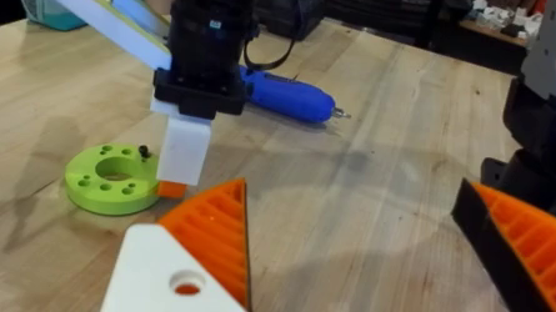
Estimate the distance between the camera and the spot at pixel x=375, y=234. Measure in mm. -> 433mm.
Compare the depth of the screwdriver at x=280, y=91 and the spot at pixel x=81, y=38; which is closer to the camera? -> The screwdriver at x=280, y=91.
Estimate how far from the lens the spot at pixel x=195, y=60 is. Measure in mm. -> 325mm.
Distance of the spot at pixel x=250, y=191 from camera < 300mm? -> Nope.
Need the farther of the spot at pixel x=231, y=152 and the spot at pixel x=160, y=295 from the camera. -> The spot at pixel x=231, y=152.
distance camera the spot at pixel x=185, y=6
Measure in mm. -> 310mm.
Estimate, in the real 3D scene, the distance from the spot at pixel x=250, y=191 to the screwdriver at x=280, y=91. Measure in mm. -> 174mm.
